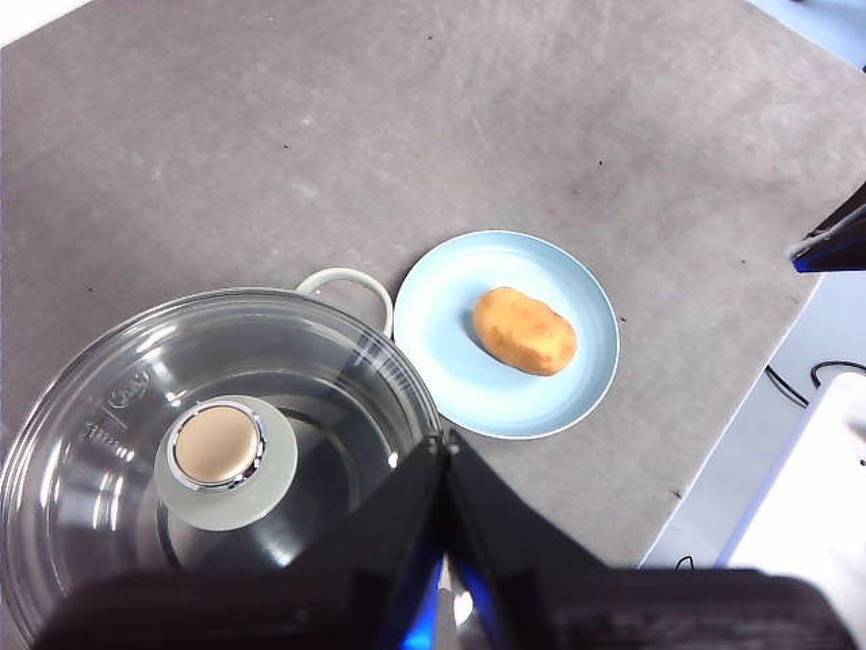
Operator: Which of the lid at x=233, y=366 or the orange-brown potato at x=516, y=325 could be slid left, as the camera sees it, without getting any closer to the other? Answer in JSON.
Robot: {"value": "the lid"}
Operator: If the orange-brown potato at x=516, y=325 drifted to the left in the image and the lid at x=233, y=366 didn't move, would the two get closer horizontally? Answer in JSON.
Robot: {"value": "yes"}
